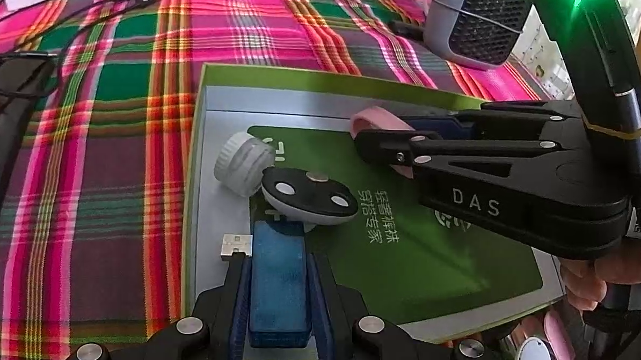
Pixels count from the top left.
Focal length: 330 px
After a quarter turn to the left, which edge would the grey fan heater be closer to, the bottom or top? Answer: top
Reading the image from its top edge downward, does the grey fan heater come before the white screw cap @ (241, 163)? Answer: yes
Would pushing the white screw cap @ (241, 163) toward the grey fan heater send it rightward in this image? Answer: yes
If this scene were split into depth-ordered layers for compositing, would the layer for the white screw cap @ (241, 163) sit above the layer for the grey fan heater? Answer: yes
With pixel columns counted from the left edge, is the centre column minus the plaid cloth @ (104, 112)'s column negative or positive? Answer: positive
